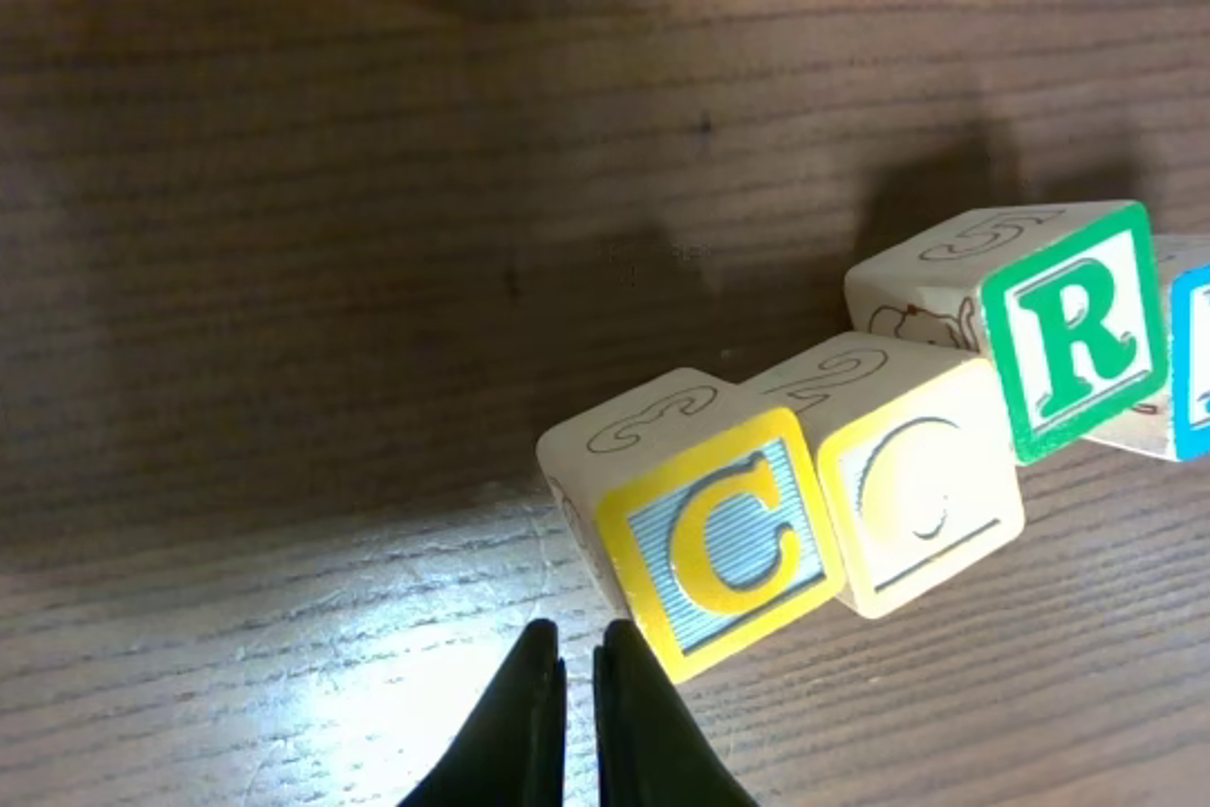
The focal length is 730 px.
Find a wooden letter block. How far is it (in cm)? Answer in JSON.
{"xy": [1018, 283], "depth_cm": 9.7}
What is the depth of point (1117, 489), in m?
0.153
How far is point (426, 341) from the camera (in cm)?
10.8
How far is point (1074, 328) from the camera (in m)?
0.101
